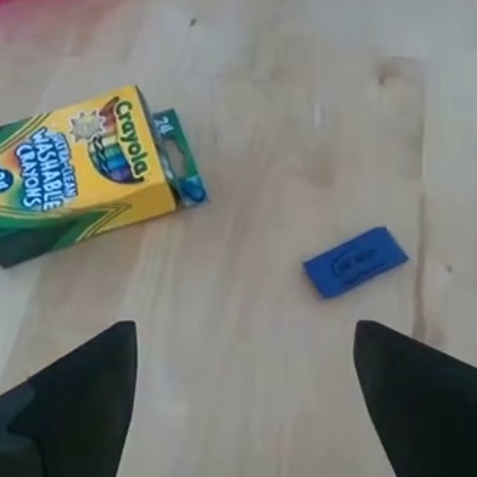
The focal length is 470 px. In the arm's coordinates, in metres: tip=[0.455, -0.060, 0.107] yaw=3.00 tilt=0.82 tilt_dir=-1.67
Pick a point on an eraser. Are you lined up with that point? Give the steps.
Eraser: at (357, 262)
Where the gripper would land if lowered straight down: (242, 417)
Error right in the image ≈ 0.058 m
Error up in the image ≈ 0.071 m
Image right, in the arm's axes = (cos(yaw), sin(yaw)) = (cos(3.00), sin(3.00)) = (-0.990, 0.141)
Image up, in the arm's axes = (-sin(yaw), cos(yaw)) = (-0.141, -0.990)
Move = error right × image right + error up × image up = 0.058 × (-0.990, 0.141) + 0.071 × (-0.141, -0.990) = (-0.067, -0.062) m
Target = tip + move = (0.455, -0.060) + (-0.067, -0.062) = (0.388, -0.122) m
Distance to move = √((-0.067)² + (-0.062)²) = 0.091 m
Lined up (within 0.02 m)? 0.091 ≥ 0.02, so no
